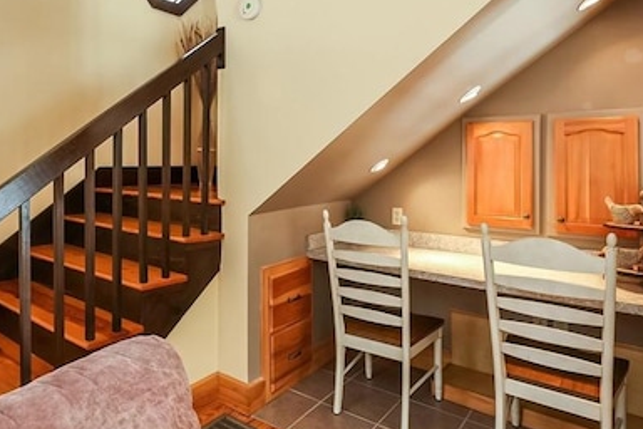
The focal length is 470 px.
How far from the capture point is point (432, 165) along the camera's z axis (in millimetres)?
3222

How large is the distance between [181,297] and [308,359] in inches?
41.2

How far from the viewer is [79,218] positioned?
2.81m

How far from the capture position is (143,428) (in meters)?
1.02

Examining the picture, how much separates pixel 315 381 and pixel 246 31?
2054 millimetres

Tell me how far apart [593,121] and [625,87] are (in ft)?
0.71

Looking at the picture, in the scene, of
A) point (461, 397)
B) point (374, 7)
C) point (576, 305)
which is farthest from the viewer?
point (461, 397)

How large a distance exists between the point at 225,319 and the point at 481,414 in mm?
1427

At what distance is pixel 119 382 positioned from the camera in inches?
41.2

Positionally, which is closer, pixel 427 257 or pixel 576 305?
pixel 576 305

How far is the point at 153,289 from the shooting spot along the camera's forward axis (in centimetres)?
209

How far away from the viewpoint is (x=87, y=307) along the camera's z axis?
1.87 meters

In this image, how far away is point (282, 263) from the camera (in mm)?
2714

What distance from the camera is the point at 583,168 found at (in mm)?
2746

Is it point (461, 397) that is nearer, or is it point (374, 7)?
point (374, 7)

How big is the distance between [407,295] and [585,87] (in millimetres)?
1534

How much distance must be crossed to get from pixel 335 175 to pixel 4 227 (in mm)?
1968

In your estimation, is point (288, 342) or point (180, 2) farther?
point (180, 2)

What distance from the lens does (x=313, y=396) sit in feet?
9.16

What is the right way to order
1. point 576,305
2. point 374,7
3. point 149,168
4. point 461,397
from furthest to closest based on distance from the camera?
point 149,168
point 461,397
point 576,305
point 374,7

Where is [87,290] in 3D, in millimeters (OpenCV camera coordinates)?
(-950, 305, 1855)

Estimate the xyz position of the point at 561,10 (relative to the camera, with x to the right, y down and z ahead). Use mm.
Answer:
(1095, -948, 2235)

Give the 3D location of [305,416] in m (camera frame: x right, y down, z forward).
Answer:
(-0.10, 1.03, 2.59)
